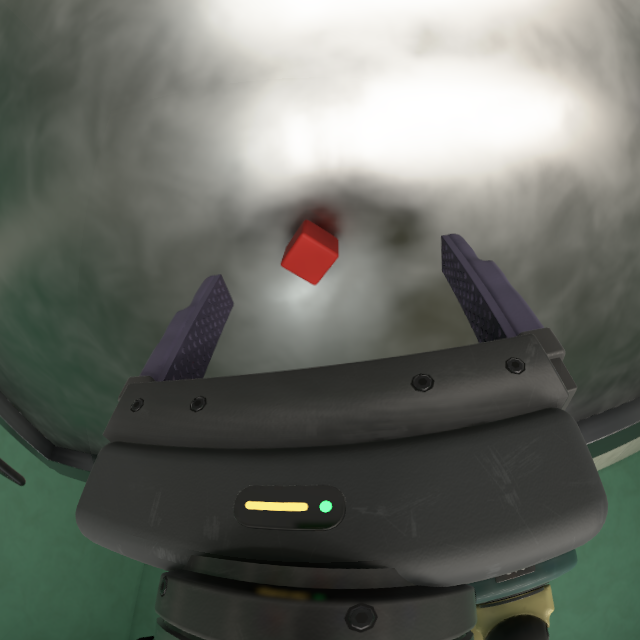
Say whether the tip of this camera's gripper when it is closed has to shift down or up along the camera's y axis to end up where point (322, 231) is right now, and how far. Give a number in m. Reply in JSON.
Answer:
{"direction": "up", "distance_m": 0.026}

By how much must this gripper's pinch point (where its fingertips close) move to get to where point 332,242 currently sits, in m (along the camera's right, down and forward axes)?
(0.002, -0.018, 0.017)

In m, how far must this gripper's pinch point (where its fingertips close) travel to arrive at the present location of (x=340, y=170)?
0.057

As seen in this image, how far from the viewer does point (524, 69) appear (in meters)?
0.103

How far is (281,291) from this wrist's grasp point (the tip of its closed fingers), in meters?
0.062

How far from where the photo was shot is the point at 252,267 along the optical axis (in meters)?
0.193

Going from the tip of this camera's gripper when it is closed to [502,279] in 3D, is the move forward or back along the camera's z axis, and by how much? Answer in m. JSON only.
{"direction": "back", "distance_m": 0.052}

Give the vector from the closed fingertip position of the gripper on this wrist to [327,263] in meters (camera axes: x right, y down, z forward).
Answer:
(-0.001, -0.005, 0.012)

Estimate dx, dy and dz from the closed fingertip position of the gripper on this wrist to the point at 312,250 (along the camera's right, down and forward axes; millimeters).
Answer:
(-9, -12, 8)

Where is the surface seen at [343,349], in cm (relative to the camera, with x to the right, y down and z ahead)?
(1.8, 2.2, 23.4)

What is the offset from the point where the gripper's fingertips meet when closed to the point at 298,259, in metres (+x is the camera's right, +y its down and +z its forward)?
(-0.017, -0.008, 0.012)

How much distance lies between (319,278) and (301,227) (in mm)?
30

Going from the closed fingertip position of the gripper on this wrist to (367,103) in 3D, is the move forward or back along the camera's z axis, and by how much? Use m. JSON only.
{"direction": "back", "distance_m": 0.021}

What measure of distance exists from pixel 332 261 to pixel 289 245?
2.7 centimetres

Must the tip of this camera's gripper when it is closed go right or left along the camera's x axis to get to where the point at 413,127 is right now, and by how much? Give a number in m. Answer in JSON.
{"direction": "right", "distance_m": 0.044}

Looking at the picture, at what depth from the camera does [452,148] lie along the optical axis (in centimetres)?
14.0

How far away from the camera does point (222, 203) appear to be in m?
0.167

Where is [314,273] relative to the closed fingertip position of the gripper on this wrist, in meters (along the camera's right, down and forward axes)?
(-0.008, -0.001, 0.017)

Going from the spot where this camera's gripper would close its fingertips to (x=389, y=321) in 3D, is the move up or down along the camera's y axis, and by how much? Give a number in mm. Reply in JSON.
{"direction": "down", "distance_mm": 26}

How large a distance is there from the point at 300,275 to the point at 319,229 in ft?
0.095
